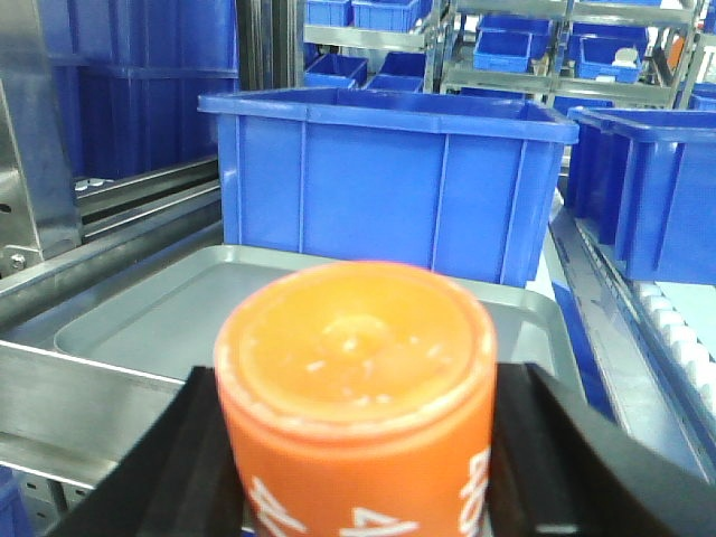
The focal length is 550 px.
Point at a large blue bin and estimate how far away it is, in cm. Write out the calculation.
Location: (380, 178)
Opposite edges: (218, 148), (550, 197)
Size in the image = √((550 - 218)² + (197 - 148)²) = 336 px
Real size ≈ 32.3 cm
Distance = focal length · real size / size in the image = 550 · 32.3 / 336 = 52.9 cm
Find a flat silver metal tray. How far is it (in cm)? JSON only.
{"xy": [135, 313], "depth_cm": 44.7}
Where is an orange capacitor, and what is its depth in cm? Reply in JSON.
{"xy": [355, 358], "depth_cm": 8.5}
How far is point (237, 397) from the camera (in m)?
0.09
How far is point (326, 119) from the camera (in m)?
0.51
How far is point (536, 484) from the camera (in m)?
0.09
